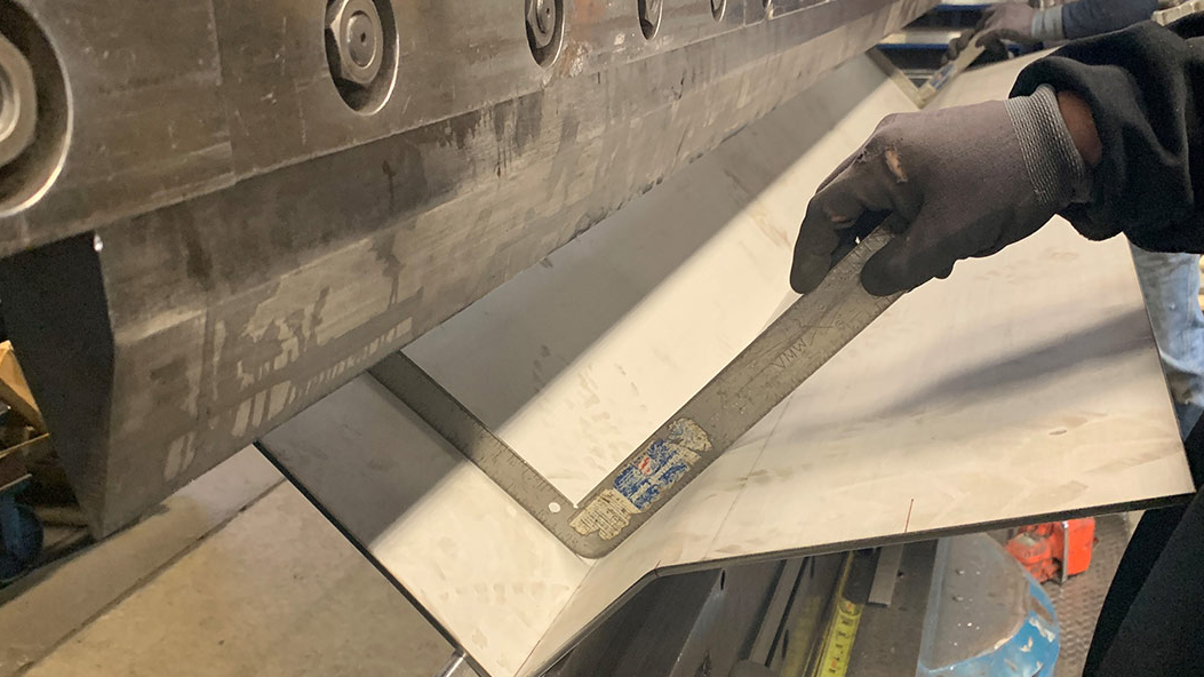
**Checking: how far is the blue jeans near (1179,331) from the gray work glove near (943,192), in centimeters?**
approx. 105.7 centimeters

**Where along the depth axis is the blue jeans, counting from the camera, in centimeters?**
approx. 145.8 centimeters

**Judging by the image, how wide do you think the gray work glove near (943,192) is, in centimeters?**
approx. 9.3 centimeters

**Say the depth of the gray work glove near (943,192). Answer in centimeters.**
approx. 59.6 centimeters

